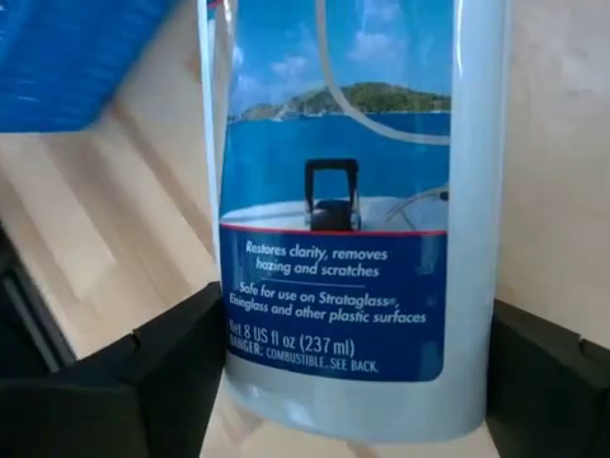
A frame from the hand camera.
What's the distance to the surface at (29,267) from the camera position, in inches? 8.5in
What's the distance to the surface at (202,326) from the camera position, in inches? 3.2in
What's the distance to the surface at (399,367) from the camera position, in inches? 3.0in
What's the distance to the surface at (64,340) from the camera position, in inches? 8.1in
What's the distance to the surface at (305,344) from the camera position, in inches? 3.1in
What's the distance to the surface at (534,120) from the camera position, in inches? 4.8in
